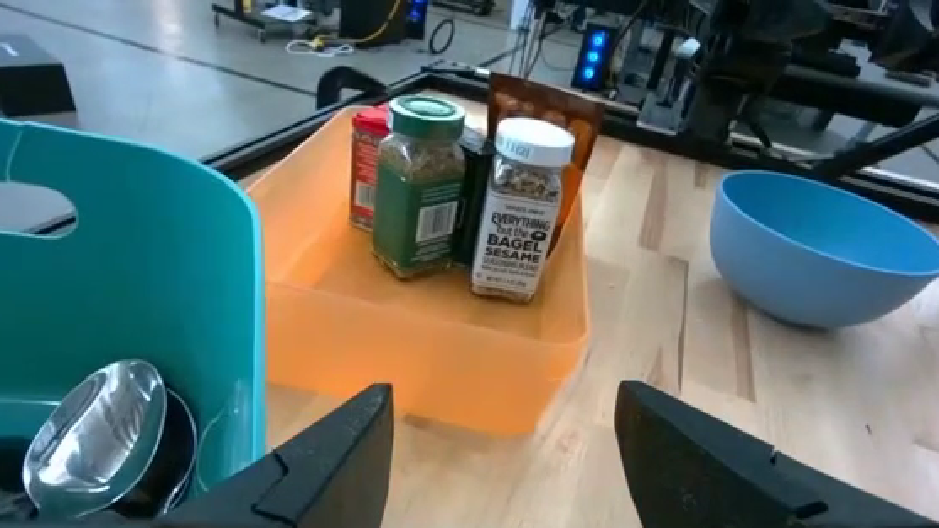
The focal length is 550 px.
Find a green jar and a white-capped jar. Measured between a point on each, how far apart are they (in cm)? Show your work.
Green jar: pixel (422, 157), depth: about 31.4 cm
White-capped jar: pixel (533, 144), depth: about 29.3 cm
Difference across the image: about 6.1 cm
Depth difference = 31.4 - 29.3 = 2.1 cm
Straight-line distance = sqrt(difference across the image^2 + depth difference^2) = sqrt(6.1^2 + 2.1^2) = 6.5 cm
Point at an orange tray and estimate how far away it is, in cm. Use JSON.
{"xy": [474, 355], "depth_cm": 23.5}
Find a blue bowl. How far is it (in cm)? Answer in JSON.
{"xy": [821, 255], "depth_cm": 32.5}
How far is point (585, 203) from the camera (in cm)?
50.5
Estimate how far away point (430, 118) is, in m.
0.305
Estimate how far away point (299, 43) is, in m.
4.415
